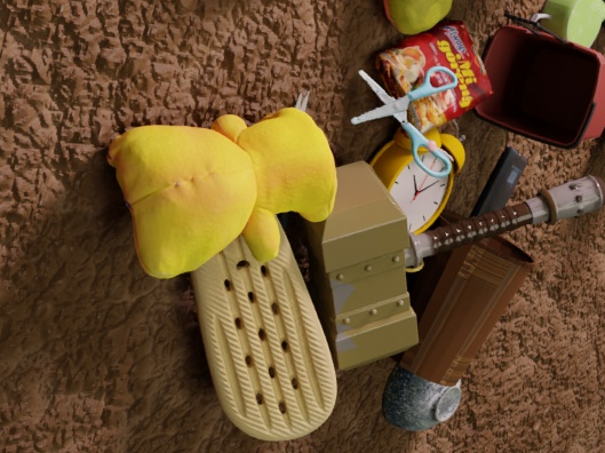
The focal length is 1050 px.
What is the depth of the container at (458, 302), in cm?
121.5
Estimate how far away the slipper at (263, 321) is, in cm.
99.7
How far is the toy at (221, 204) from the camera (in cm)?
89.1
